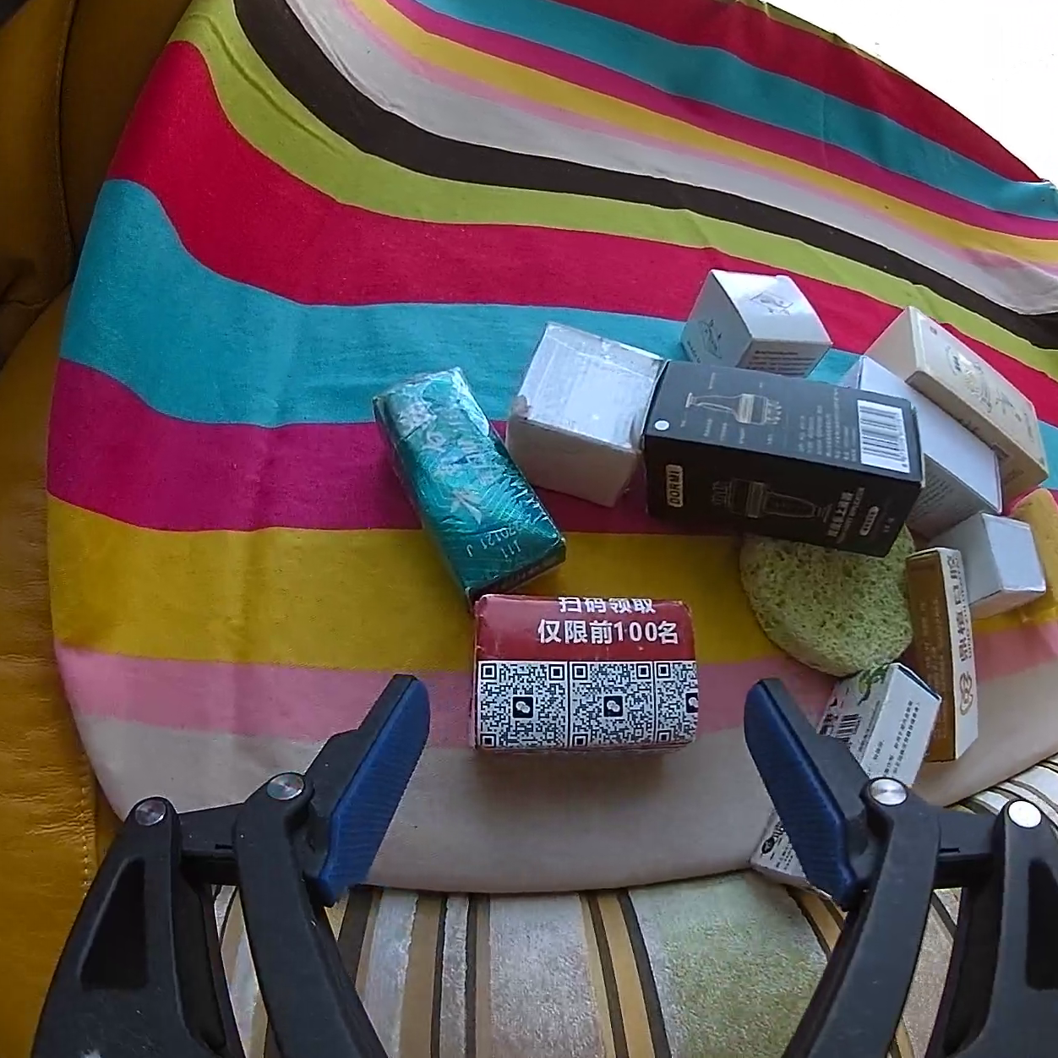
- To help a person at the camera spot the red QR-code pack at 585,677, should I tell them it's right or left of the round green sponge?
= left
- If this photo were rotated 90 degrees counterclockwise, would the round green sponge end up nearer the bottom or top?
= top
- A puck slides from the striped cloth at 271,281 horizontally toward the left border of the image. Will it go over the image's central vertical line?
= no
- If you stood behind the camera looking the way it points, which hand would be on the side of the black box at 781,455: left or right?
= right
